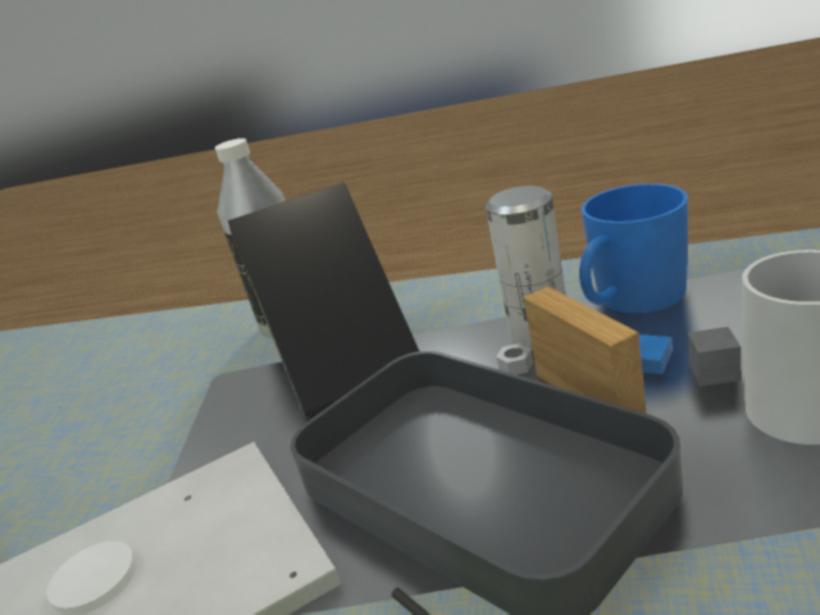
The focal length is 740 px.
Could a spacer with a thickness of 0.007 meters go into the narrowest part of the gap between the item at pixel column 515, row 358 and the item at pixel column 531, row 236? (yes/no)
No.
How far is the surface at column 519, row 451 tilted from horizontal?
0°.
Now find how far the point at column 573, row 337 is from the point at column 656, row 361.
0.084 meters.
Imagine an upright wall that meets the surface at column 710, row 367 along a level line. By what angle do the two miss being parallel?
0°.
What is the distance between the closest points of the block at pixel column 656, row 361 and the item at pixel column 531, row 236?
0.059 meters.
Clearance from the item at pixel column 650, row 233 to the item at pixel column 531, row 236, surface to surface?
0.013 meters.
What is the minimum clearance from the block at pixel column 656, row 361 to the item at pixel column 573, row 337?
0.031 meters.
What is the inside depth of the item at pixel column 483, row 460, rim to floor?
0.033 meters.
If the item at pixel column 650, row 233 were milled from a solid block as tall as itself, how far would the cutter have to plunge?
0.087 meters.
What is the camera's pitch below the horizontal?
26°.
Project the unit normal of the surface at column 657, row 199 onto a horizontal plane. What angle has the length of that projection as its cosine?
1°.
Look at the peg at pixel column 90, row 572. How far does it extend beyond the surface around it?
0.007 meters.
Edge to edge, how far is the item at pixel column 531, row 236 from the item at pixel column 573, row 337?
0.021 meters.
